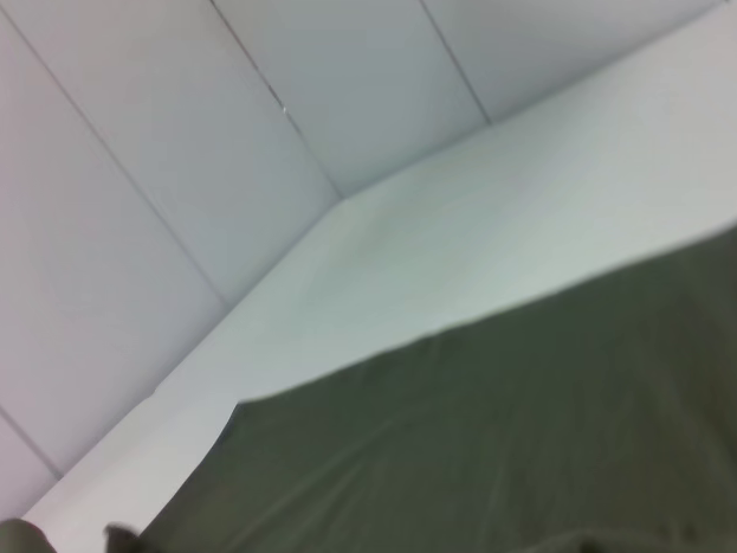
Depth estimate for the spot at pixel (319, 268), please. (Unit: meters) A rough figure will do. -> 1.10
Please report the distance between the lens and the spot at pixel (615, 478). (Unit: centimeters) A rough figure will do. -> 35
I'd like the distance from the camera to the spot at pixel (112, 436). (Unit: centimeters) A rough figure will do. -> 100
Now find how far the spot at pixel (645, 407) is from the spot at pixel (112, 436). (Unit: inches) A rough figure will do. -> 32
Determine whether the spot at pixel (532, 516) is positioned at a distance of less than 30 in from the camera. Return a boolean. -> True
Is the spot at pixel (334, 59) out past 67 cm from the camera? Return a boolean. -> True
